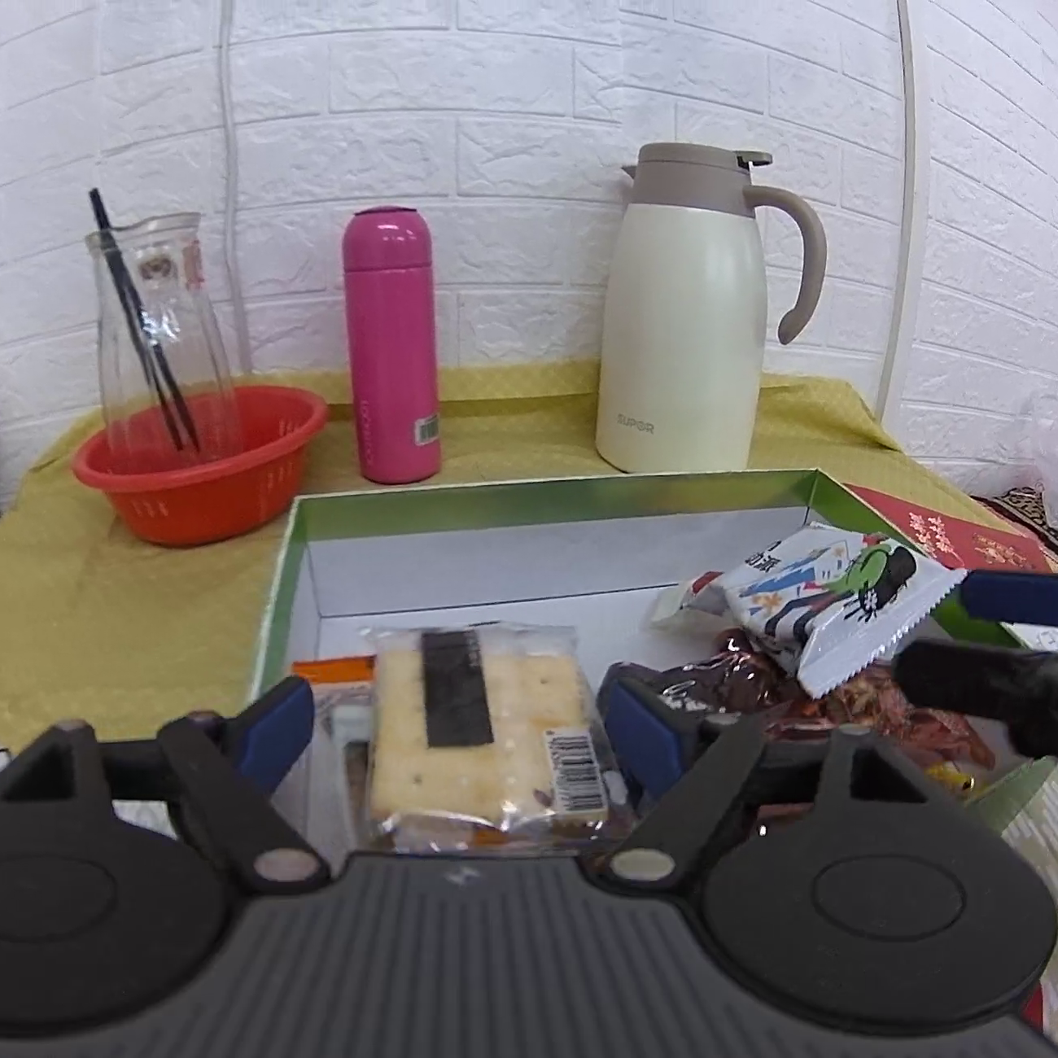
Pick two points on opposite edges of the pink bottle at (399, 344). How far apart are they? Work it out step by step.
Physical size ≈ 6.0 cm
Opposite edges: (349, 347), (434, 342)
Apparent size = sqrt((434 - 349)^2 + (347 - 342)^2) = 85 px
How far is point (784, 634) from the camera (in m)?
0.181
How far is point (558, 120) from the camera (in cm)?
40.3
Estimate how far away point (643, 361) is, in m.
0.417
